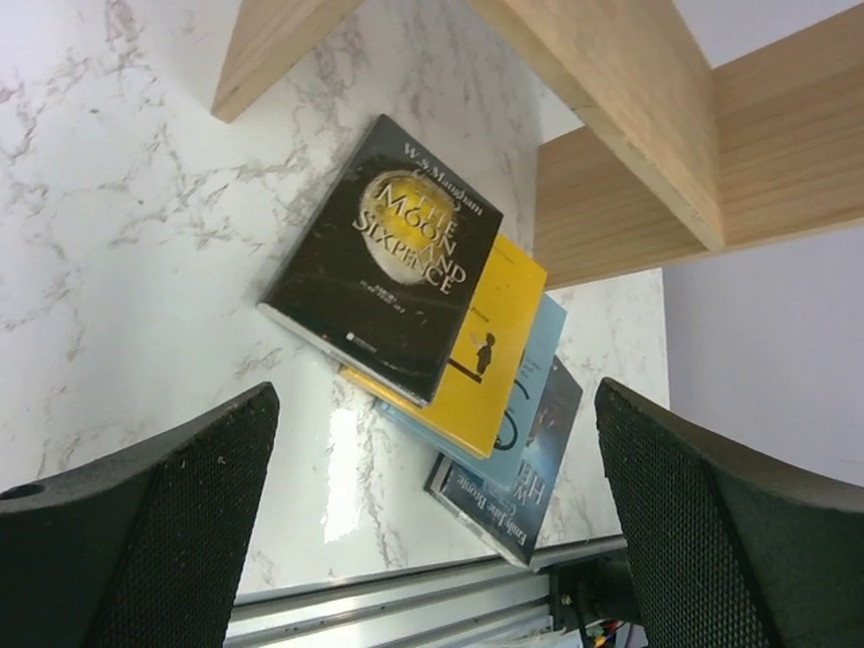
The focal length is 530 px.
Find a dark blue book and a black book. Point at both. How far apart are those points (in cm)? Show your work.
Dark blue book: at (505, 519), depth ≈ 50.4 cm
Black book: at (375, 284), depth ≈ 41.7 cm
Gap in the image plane ≈ 24.5 cm
Depth gap = 50.4 − 41.7 = 8.7 cm
Distance = √(gap in the image plane² + depth gap²) = √(24.5² + 8.7²) = 26.0 cm
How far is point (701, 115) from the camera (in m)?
0.47
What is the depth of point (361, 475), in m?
0.42
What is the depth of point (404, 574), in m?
0.45
